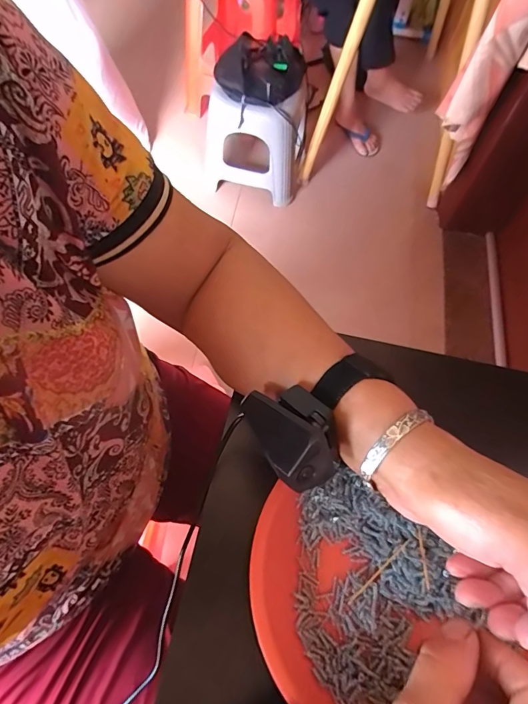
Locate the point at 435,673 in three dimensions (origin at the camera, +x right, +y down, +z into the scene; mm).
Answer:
(82, 154, 201)

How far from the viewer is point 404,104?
1537mm

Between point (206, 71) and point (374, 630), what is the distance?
5.354 ft

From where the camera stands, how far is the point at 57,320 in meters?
0.23

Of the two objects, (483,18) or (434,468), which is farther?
(483,18)

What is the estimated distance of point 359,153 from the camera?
157.4 cm

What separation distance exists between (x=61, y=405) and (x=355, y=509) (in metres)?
0.21

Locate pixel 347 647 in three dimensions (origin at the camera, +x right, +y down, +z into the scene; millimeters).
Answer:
(53, 187, 266)

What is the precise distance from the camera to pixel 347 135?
5.193 ft

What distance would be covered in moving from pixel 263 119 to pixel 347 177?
512mm

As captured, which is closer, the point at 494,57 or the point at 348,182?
the point at 494,57

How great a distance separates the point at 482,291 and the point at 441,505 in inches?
51.89

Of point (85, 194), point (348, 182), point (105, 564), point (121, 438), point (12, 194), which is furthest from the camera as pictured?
point (348, 182)

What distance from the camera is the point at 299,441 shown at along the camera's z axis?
0.22 m

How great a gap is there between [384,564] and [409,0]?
2342 mm

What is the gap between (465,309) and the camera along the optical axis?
135.7 centimetres

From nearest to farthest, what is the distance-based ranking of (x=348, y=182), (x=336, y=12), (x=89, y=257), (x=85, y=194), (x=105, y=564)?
(x=85, y=194), (x=89, y=257), (x=105, y=564), (x=336, y=12), (x=348, y=182)

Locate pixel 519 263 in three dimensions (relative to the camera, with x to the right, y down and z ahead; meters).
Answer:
(0.764, -0.267, 1.258)

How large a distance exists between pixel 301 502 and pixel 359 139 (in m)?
1.59

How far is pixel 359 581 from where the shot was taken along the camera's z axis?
0.28 m

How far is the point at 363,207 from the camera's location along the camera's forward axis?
5.092 ft

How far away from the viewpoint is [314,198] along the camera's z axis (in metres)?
1.61

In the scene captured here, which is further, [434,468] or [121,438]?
[121,438]
